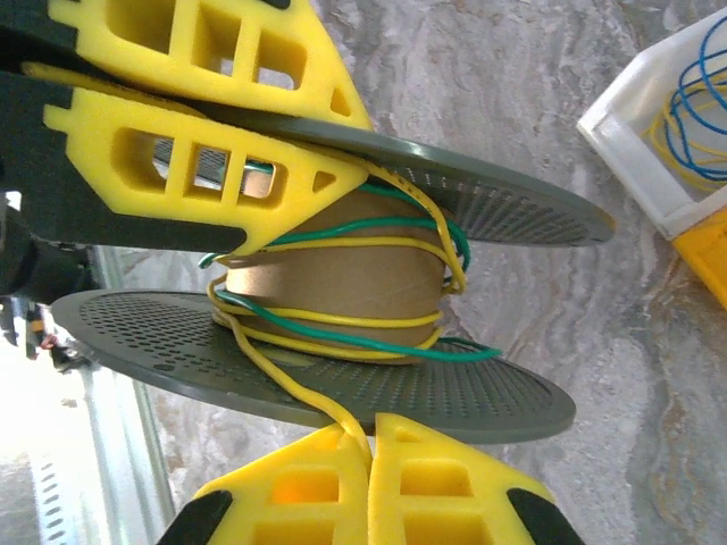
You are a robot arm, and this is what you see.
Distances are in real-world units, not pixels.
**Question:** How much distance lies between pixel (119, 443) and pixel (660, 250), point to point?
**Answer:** about 511 millimeters

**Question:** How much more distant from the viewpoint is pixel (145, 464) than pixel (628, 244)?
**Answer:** about 54 millimeters

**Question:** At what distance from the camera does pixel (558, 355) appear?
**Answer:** about 347 millimeters

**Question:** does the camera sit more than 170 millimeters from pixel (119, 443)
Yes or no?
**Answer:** yes

